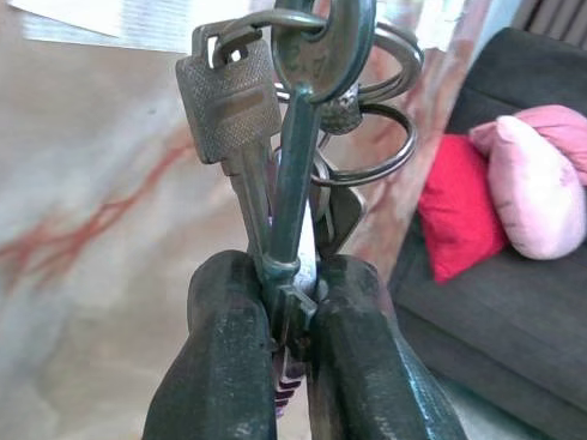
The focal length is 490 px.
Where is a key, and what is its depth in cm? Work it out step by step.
Location: (231, 102)
Edge pixels: (215, 24), (261, 252)
Apparent span = sqrt((261 - 215)^2 + (252 - 24)^2) = 233 px
Actual span ≈ 4.0 cm
Distance = focal length * actual span / apparent span = 490 * 4.0 / 233 = 8.4 cm
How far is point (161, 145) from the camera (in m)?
0.175
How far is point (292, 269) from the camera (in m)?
0.088
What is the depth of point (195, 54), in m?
0.086
